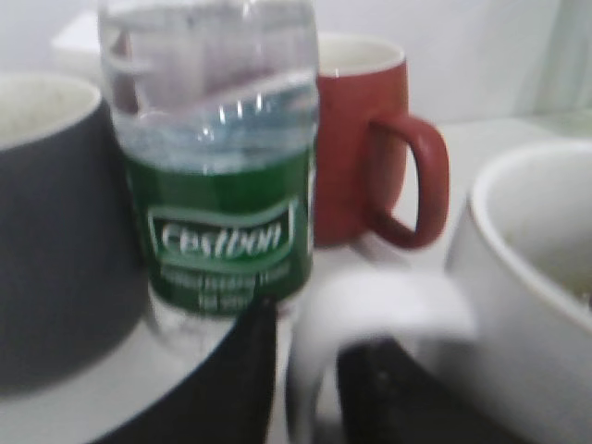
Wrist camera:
The spot at pixel (10, 415) has a depth from the camera of 0.141 meters.
The spot at pixel (575, 111) has a depth from the camera of 0.383 meters.
In this image, the depth of the spot at pixel (155, 22) is roughly 0.108 meters.
The camera is separated from the spot at pixel (210, 328) by 0.146 meters.
Looking through the camera, the spot at pixel (117, 55) is about 0.111 meters away.
From the viewpoint of this photo, the spot at pixel (341, 68) is 0.232 meters away.
